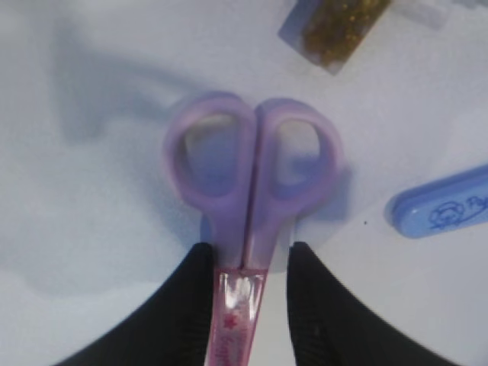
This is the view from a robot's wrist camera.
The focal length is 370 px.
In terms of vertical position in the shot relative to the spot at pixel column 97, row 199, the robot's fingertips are further down.
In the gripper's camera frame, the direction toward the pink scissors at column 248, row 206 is up.
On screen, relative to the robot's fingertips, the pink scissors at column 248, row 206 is higher.
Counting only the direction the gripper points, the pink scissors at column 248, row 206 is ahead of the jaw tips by 0.6cm.
